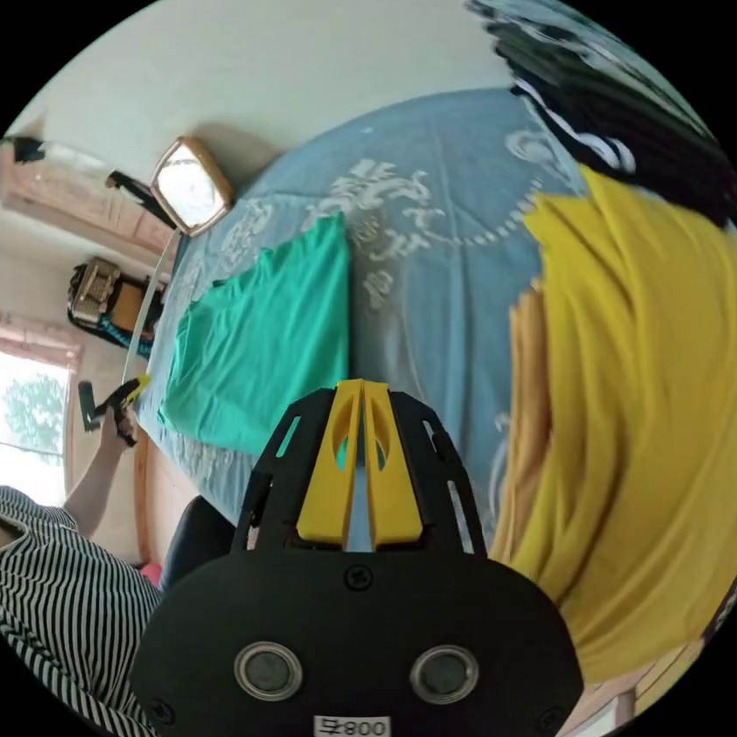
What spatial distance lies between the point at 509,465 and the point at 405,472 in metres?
0.156

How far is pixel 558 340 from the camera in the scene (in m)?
0.135

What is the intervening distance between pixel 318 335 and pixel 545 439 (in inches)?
10.70

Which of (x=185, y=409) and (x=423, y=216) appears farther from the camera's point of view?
(x=185, y=409)

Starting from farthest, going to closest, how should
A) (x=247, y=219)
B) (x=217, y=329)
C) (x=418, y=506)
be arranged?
(x=247, y=219) > (x=217, y=329) > (x=418, y=506)

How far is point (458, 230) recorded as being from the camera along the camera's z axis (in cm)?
27.2

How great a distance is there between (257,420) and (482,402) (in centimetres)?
29.4

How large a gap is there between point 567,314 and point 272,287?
0.423m

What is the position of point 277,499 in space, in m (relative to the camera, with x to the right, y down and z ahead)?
(-0.027, 0.038, 0.061)

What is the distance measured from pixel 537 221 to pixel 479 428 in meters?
0.199

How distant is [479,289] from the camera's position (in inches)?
9.57

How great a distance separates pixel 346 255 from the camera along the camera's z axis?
1.064ft

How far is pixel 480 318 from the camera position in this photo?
0.773 feet

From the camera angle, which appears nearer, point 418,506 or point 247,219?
point 418,506

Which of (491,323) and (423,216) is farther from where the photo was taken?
(423,216)

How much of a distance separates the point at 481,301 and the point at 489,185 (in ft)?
0.627

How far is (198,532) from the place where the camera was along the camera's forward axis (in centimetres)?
36.6

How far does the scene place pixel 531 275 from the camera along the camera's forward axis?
217 mm

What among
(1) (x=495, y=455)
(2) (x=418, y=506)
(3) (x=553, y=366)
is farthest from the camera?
(1) (x=495, y=455)

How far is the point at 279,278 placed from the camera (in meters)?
0.402

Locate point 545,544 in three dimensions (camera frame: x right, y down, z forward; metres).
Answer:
(0.112, 0.106, 0.103)

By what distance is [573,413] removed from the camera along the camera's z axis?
114 mm

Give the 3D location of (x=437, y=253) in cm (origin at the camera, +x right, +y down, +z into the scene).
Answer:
(8.5, -14.2, 28.0)
